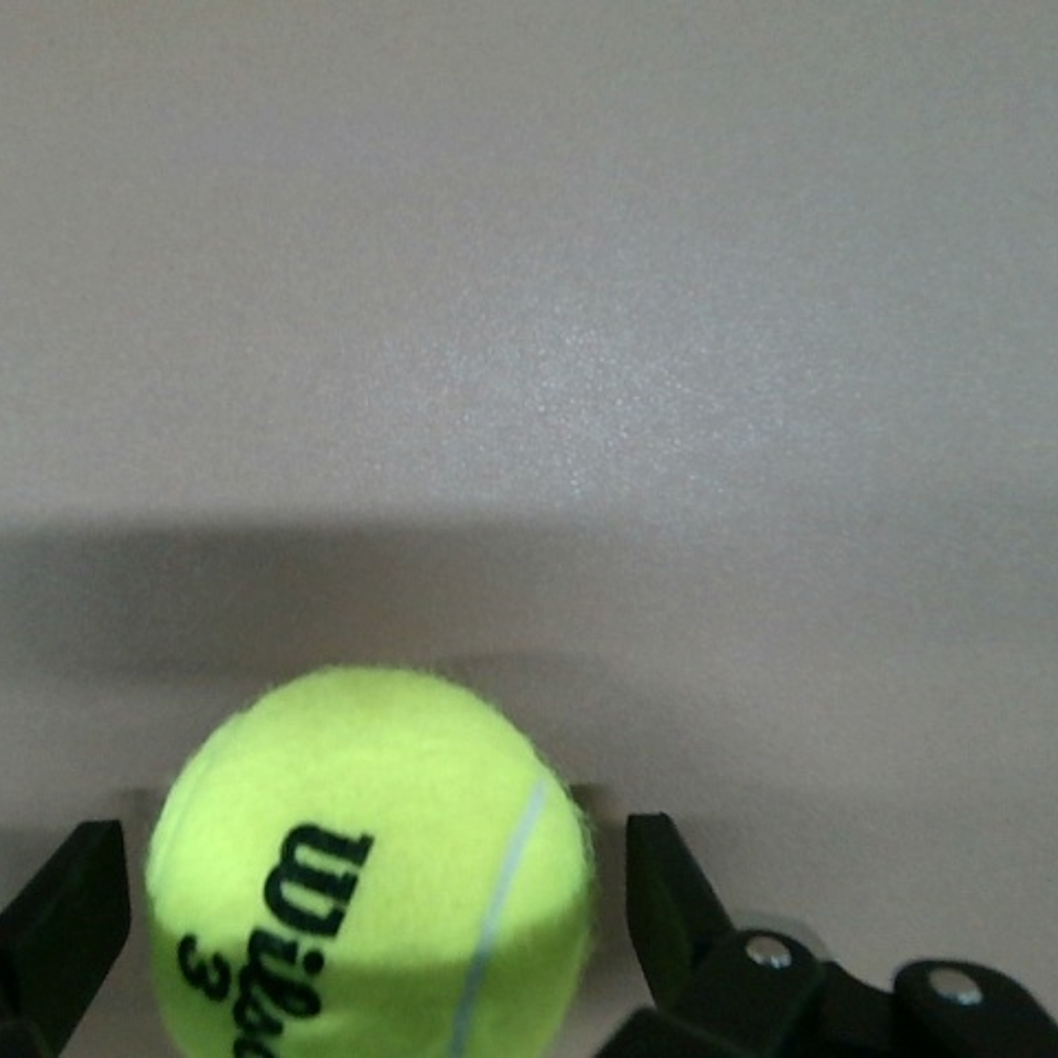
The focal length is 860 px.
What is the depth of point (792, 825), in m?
0.160
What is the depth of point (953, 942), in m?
0.161
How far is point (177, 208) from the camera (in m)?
0.158
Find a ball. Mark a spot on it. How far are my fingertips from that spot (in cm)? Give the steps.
Where the fingertips would meet: pixel (378, 843), depth ≈ 16.4 cm
Ball: pixel (369, 865), depth ≈ 10.8 cm
Forward = object depth - fingertip depth = 10.8 - 16.4 = -5.6 cm
Right of the fingertips ≈ 0.2 cm
Down from the fingertips ≈ -1.7 cm
Total distance = √(forward² + right² + down²) = √((-5.6)² + 0.2² + (-1.7)²) = 5.9 cm
